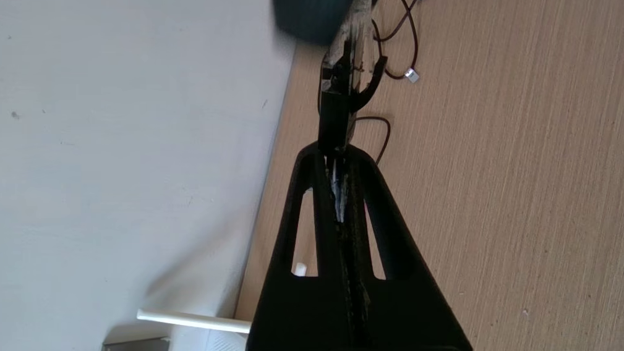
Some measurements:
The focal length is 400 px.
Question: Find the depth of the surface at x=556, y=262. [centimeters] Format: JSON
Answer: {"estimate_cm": 34.7}

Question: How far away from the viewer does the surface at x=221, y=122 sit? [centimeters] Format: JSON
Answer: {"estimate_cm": 54.8}

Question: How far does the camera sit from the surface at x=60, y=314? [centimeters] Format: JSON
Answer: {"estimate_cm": 43.7}

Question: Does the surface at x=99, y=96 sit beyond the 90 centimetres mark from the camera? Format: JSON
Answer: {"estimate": false}

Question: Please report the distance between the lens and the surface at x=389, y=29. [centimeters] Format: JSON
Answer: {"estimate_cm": 51.5}

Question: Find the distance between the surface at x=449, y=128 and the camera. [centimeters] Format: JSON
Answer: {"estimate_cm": 43.6}

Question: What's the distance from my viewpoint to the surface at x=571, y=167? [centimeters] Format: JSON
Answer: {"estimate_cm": 35.3}

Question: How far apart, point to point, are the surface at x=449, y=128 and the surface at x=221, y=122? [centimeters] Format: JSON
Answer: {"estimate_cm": 29.6}

